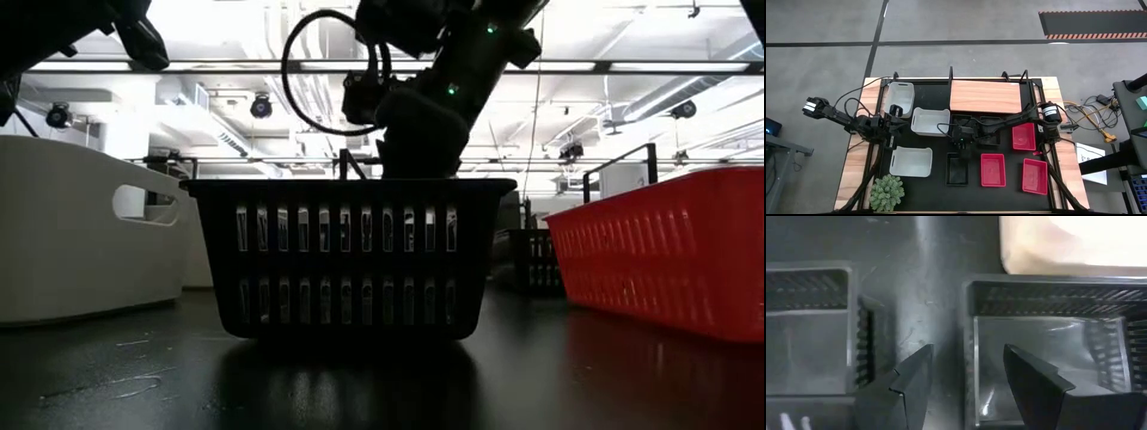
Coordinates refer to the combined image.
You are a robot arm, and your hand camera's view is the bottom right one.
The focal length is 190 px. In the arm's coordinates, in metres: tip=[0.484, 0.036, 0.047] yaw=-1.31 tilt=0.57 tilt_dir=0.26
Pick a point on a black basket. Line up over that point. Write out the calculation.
Black basket: at (1046, 347)
Spot straight below the gripper: (967, 359)
Error right in the picture ≈ 0.067 m
Error up in the picture ≈ 0.010 m
Picture right, in the arm's axes = (cos(yaw), sin(yaw)) = (cos(-1.31), sin(-1.31)) = (0.258, -0.966)
Picture up, in the arm's axes = (-sin(yaw), cos(yaw)) = (0.966, 0.258)
Move = error right × picture right + error up × picture up = 0.067 × (0.258, -0.966) + 0.010 × (0.966, 0.258) = (0.027, -0.062) m
Target = tip + move = (0.484, 0.036) + (0.027, -0.062) = (0.511, -0.026) m
Length of the move = √(0.027² + (-0.062)²) = 0.068 m
Lined up already (within 0.02 m)? 0.068 ≥ 0.02, so no
